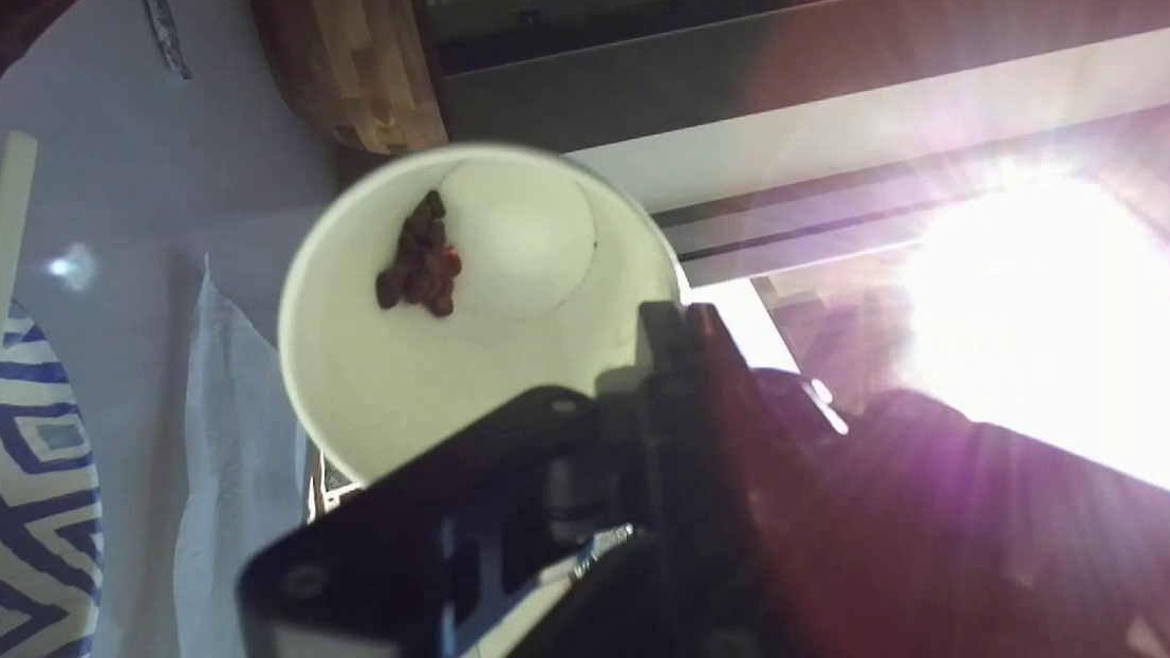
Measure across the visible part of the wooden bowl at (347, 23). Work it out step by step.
Actual span ≈ 15.3 cm
Opposite edges: (258, 32), (424, 15)
Apparent span = √((424 - 258)² + (32 - 15)²) = 167 px
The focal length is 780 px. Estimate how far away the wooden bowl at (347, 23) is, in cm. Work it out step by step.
Depth = focal length × actual span / apparent span = 780 × 15.3 / 167 = 71.5 cm
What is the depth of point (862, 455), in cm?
10.1
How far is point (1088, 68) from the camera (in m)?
0.971
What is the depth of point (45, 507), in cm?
25.1
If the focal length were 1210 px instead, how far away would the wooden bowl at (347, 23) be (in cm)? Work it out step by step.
Depth = focal length × actual span / apparent span = 1210 × 15.3 / 167 = 110.9 cm
